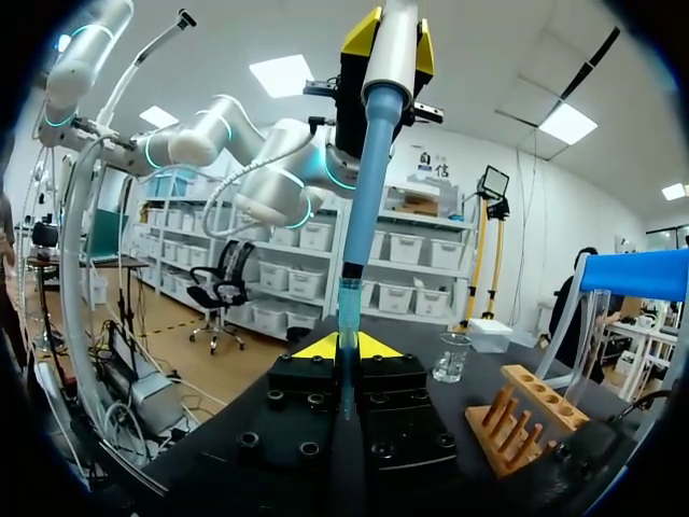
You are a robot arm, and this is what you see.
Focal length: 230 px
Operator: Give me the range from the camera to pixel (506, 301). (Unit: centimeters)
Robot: Approximately 205.3 centimeters.
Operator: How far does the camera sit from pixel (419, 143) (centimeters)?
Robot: Maybe 235.6 centimeters.
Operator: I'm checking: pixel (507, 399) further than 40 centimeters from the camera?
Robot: no
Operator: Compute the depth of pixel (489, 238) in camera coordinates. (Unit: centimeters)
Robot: Roughly 212.2 centimeters.
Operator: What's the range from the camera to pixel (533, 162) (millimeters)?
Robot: I'd say 2081 millimeters.
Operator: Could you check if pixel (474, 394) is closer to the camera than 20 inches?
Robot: yes
